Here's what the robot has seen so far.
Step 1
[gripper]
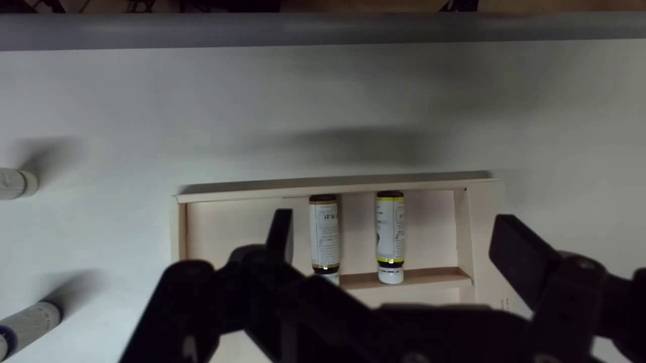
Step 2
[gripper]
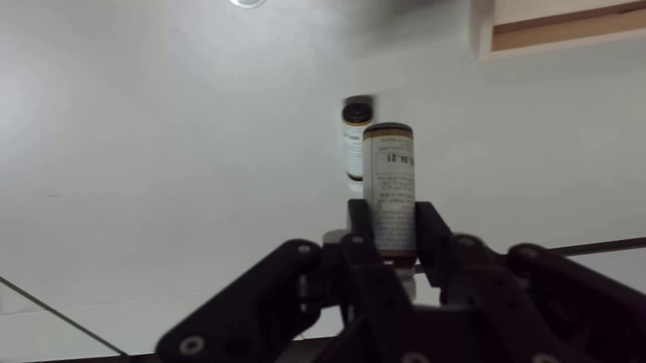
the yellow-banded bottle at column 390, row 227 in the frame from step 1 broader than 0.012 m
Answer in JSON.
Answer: {"answer": true}
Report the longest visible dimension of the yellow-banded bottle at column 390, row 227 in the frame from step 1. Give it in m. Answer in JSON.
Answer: {"answer_m": 0.081}
